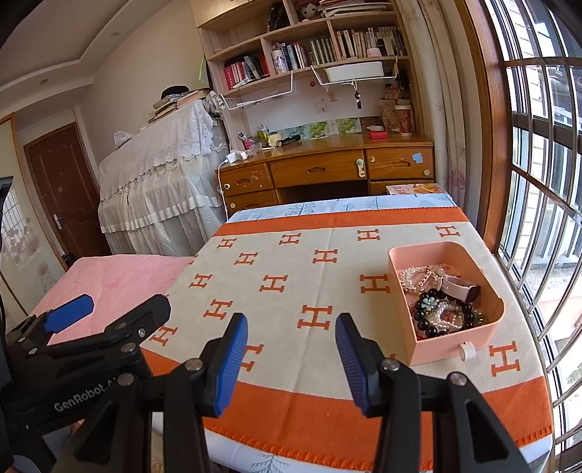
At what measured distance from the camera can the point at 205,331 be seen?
34.5 centimetres

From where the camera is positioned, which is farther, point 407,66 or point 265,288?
point 407,66

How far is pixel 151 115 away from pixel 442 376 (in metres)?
2.161

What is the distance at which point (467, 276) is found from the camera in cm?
28.3

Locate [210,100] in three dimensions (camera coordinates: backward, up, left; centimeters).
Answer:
(-127.9, 87.3, 50.2)

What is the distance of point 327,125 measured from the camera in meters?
1.512

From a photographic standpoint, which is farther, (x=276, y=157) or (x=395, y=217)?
(x=276, y=157)

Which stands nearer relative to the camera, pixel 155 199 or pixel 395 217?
pixel 395 217

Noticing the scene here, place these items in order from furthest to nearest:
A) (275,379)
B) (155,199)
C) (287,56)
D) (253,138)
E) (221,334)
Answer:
1. (253,138)
2. (155,199)
3. (287,56)
4. (221,334)
5. (275,379)

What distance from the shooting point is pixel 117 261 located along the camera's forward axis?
41.74 inches

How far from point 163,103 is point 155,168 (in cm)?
51.0

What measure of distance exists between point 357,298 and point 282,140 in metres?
1.367

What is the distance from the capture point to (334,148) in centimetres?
108.2

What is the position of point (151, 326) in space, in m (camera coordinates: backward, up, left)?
(-0.111, -0.049, 0.079)

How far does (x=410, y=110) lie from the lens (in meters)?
1.032

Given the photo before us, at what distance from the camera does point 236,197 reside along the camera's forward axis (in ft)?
4.508

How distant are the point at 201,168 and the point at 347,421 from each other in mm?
1481

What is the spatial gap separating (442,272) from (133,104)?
253.9cm

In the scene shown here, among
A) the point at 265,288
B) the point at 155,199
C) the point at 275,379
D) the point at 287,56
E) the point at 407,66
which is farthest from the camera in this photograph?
the point at 155,199

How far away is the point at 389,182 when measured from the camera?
1.070 m

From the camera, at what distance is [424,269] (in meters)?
0.345

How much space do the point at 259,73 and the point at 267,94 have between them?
180mm

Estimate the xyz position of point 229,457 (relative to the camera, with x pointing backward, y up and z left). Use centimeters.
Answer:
(-16.3, -23.0, 6.6)
